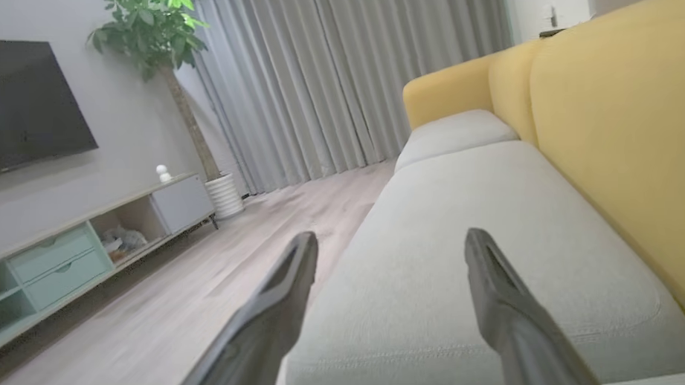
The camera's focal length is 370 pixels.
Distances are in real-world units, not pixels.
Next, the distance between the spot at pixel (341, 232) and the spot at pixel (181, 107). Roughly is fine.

Approx. 2.1 m.

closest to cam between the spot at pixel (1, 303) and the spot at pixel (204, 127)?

The spot at pixel (1, 303).

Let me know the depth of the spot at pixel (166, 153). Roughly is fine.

Approx. 3.3 m.

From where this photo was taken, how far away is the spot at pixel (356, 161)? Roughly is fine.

Approx. 3.8 m.

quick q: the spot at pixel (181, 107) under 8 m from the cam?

Yes.

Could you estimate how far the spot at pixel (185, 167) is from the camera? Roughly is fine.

Approx. 3.4 m.

